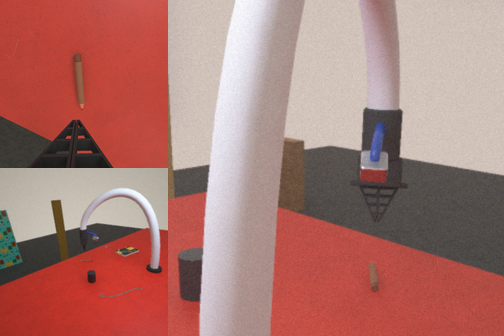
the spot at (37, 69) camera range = 19cm
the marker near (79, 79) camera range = 18cm
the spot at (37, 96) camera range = 21cm
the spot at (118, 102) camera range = 22cm
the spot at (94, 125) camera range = 24cm
